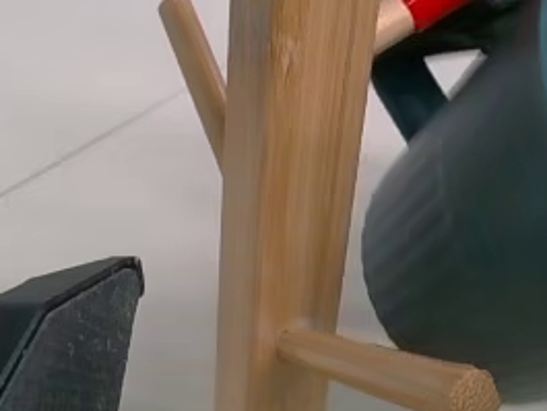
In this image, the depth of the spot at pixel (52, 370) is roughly 7.6 cm.
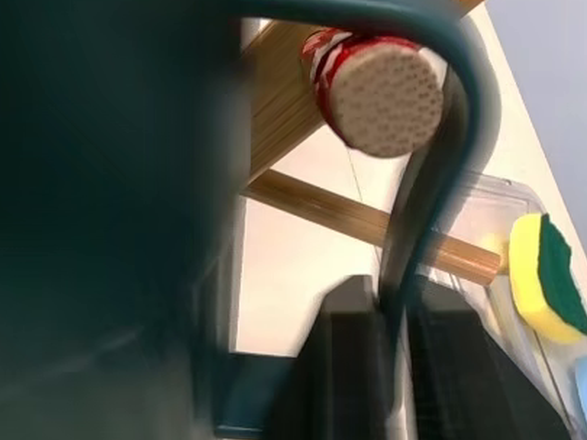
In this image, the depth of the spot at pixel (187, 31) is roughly 6.5 cm.
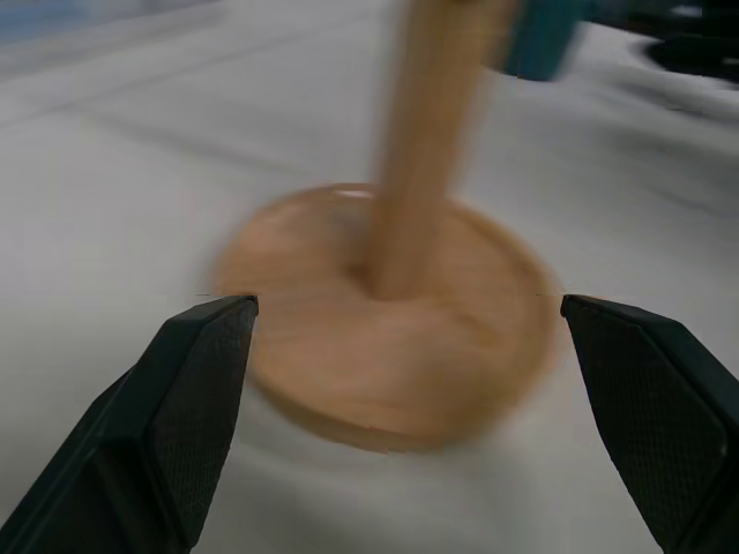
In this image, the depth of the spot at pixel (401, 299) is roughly 17.2 cm.
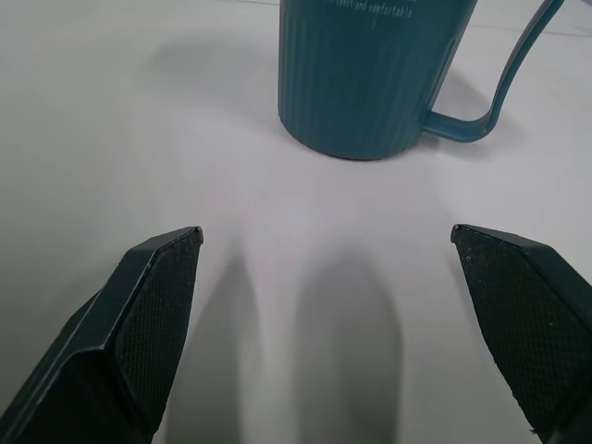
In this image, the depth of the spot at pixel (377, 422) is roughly 10.1 cm.
